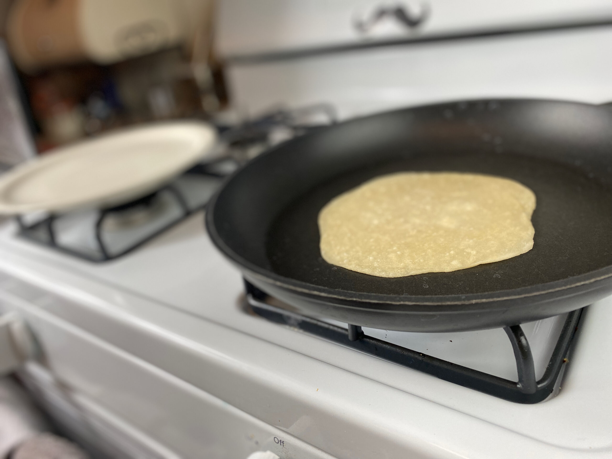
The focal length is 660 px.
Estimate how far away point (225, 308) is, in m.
0.469
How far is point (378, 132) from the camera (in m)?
0.611
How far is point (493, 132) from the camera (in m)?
0.585
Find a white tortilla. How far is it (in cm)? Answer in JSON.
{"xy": [426, 223], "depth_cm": 47.6}
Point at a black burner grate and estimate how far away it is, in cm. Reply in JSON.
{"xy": [439, 365], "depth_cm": 37.2}
